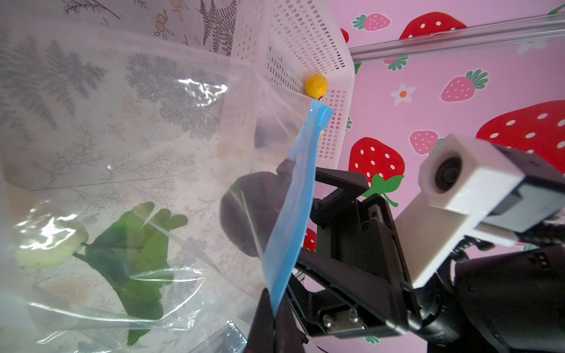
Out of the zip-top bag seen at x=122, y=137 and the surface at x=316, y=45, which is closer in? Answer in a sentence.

Checking the zip-top bag seen at x=122, y=137 against the surface at x=316, y=45, the one with less depth is the zip-top bag seen at x=122, y=137.

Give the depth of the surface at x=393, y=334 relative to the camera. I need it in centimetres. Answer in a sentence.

Looking through the camera, the surface at x=393, y=334 is about 10.6 cm away.

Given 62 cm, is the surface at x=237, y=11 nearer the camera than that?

yep

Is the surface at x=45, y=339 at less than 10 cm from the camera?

nope

